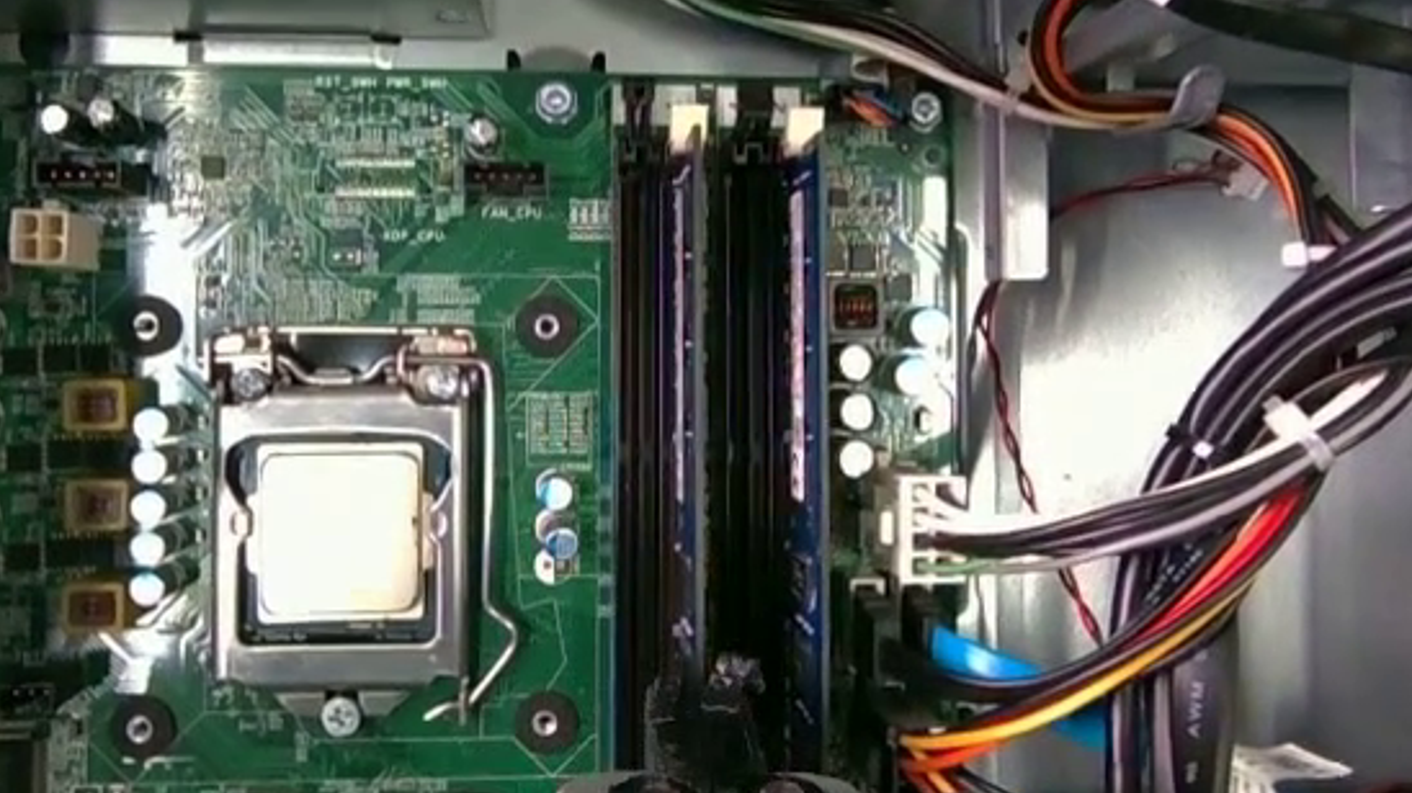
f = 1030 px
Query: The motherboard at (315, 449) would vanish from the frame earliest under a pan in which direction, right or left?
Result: right
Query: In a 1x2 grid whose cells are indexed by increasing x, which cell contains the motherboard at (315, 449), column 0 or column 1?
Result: column 0
